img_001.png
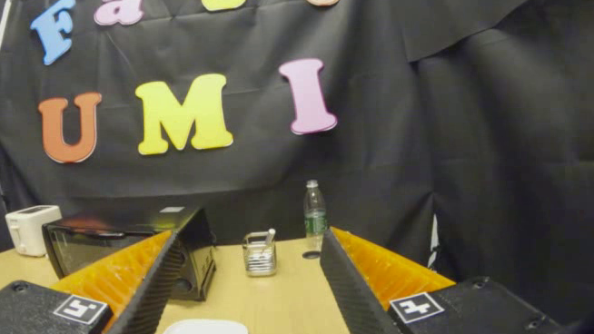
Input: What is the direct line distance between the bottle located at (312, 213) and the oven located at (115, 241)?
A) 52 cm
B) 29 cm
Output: A) 52 cm
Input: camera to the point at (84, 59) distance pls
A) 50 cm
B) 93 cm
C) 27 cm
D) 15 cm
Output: B) 93 cm
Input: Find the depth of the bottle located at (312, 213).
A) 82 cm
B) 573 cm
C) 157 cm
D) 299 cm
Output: A) 82 cm
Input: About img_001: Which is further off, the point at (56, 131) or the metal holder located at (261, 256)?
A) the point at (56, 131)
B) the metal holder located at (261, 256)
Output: A) the point at (56, 131)
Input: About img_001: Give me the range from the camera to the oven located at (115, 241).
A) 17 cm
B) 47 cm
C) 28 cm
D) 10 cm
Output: B) 47 cm
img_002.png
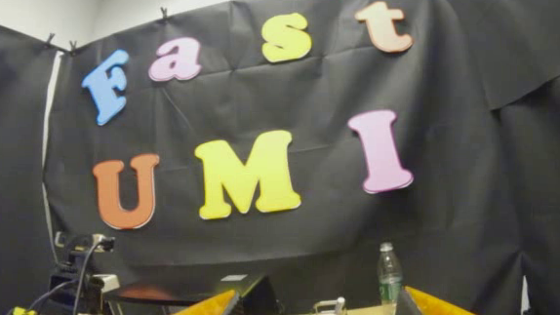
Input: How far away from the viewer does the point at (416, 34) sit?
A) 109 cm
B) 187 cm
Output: A) 109 cm
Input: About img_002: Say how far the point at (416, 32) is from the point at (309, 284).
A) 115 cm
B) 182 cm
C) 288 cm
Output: A) 115 cm
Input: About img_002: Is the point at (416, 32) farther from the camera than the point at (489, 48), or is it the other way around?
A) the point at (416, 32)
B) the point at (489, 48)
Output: A) the point at (416, 32)
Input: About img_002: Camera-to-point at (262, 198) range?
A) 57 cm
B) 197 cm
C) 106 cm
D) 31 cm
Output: C) 106 cm
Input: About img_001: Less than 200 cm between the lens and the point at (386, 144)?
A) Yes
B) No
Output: A) Yes
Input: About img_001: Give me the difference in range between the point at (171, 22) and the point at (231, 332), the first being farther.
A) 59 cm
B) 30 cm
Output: A) 59 cm
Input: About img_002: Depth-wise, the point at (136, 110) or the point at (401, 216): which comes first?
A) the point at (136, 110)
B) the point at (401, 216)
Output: B) the point at (401, 216)
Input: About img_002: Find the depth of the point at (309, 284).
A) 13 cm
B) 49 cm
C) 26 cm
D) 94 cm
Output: D) 94 cm
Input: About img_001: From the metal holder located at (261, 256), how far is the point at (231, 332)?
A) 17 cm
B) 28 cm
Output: B) 28 cm
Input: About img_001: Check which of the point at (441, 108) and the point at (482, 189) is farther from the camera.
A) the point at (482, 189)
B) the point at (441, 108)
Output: B) the point at (441, 108)
